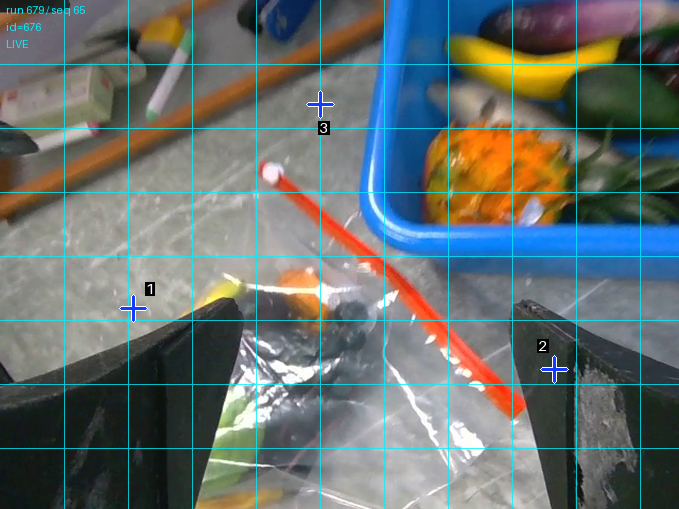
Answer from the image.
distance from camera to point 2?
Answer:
10.3 centimetres
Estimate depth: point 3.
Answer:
49.0 centimetres
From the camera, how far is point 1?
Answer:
45.8 centimetres
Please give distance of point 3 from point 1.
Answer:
27.5 centimetres
